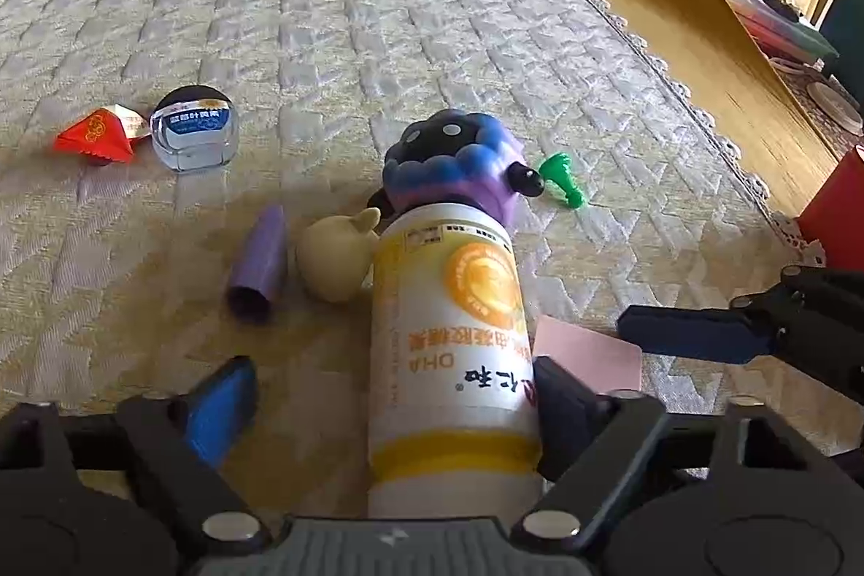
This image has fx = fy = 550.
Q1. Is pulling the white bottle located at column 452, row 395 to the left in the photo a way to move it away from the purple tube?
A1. No.

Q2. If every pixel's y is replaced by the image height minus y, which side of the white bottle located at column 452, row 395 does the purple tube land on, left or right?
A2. Left.

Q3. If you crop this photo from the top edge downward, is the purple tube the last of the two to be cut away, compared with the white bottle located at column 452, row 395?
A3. No.

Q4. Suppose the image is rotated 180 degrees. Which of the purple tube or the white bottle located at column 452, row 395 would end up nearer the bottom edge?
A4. The purple tube.

